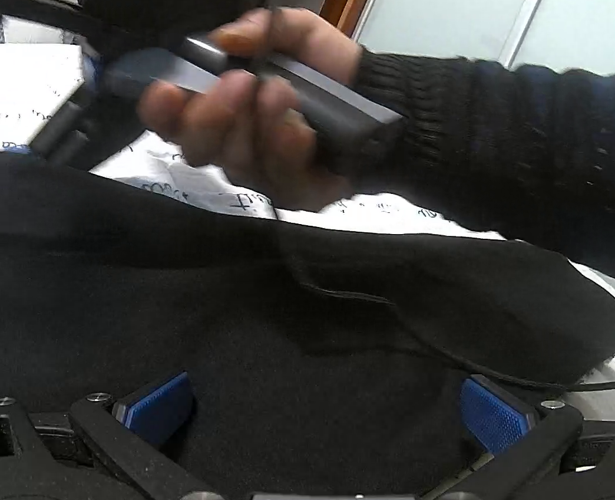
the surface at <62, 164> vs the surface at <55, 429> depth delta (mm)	102
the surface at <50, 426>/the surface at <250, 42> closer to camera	surface at <50, 426>
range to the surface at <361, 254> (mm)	252
